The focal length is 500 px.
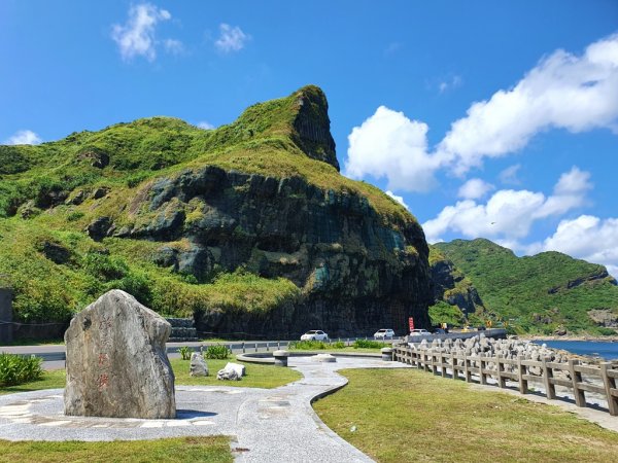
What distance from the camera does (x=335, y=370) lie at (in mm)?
23266

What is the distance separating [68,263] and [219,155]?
1244 inches

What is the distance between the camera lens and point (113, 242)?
187 feet

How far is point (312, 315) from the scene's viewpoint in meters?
62.0

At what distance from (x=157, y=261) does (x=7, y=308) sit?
65.2 ft

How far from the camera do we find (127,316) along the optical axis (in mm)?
10594

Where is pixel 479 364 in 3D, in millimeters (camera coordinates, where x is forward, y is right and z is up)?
(18156, 6219, -4867)

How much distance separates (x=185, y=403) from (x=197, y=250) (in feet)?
145

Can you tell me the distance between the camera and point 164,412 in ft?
33.1

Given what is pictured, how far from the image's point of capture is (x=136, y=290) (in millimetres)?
46656

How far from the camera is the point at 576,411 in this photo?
12266mm

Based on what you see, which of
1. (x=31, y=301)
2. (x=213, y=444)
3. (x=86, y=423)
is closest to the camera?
(x=213, y=444)

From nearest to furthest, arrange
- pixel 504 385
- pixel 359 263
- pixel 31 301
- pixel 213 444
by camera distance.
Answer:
pixel 213 444, pixel 504 385, pixel 31 301, pixel 359 263

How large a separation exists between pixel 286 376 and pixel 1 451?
13.8m

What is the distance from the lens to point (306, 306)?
61125 mm

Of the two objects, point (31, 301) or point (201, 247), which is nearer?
point (31, 301)

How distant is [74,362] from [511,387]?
13.8 metres

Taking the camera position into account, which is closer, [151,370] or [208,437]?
[208,437]

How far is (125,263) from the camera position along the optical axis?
164 ft

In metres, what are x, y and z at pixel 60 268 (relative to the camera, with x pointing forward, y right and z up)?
(44.50, -22.24, -3.27)

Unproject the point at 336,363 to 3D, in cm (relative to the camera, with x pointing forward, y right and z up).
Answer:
(2858, 157, -760)

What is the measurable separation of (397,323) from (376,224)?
15786 mm

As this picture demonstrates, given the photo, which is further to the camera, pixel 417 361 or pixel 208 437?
pixel 417 361
